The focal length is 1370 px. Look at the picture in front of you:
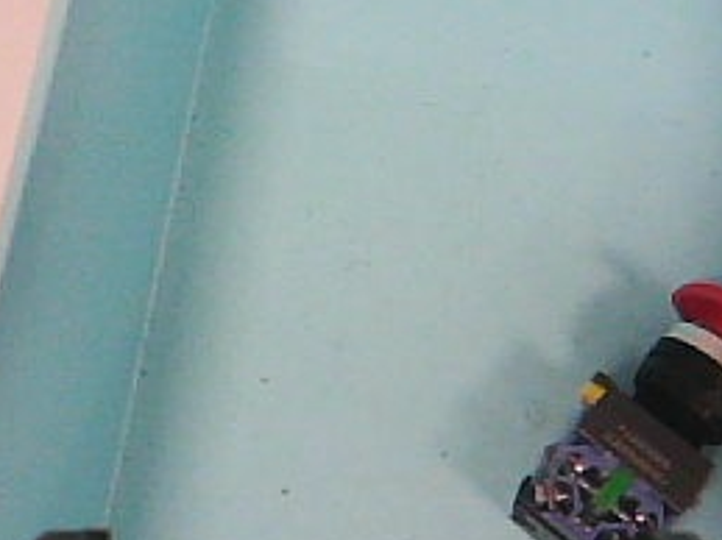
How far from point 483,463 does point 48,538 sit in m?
0.26

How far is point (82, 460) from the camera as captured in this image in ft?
1.12

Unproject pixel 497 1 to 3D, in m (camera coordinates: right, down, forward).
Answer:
(0.041, -0.081, 0.414)

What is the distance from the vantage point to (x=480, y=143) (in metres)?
0.40

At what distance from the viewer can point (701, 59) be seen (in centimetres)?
40.4

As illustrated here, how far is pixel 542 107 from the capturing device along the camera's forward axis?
40.1cm

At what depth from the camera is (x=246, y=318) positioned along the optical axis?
0.38 m

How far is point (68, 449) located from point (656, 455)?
141 mm

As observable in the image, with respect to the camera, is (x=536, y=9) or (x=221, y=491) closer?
(x=221, y=491)

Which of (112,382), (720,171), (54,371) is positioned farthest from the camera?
(720,171)

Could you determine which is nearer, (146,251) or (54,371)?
(54,371)

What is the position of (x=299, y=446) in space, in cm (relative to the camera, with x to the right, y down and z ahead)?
(-1.6, 4.8, 36.7)

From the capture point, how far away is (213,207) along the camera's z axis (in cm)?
39.4

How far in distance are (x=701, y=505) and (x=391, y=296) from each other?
3.92 inches

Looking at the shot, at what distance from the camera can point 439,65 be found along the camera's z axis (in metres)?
0.41

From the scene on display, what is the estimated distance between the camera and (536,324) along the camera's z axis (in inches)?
14.84

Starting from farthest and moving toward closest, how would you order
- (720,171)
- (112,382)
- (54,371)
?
1. (720,171)
2. (112,382)
3. (54,371)

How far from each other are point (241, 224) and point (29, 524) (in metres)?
0.12

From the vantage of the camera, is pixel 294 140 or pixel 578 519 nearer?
pixel 578 519

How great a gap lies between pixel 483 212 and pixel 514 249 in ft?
0.05

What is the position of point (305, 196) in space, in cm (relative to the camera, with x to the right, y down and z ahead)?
(-1.6, -2.1, 39.4)

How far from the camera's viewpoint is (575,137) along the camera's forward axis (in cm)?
39.7

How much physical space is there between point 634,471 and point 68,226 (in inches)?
5.71
